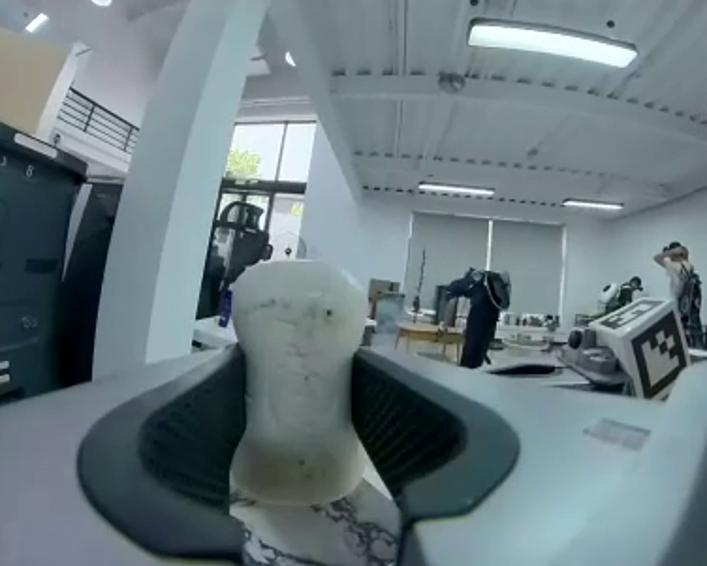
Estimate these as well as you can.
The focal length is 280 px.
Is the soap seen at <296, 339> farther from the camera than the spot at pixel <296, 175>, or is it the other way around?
The spot at pixel <296, 175>.
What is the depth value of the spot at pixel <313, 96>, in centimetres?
Somewhere near 210.1 centimetres.
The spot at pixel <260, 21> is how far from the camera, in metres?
0.788 metres.
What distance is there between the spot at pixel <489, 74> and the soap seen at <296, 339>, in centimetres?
Somewhere around 276.8 centimetres.
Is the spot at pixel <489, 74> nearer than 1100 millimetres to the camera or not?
no
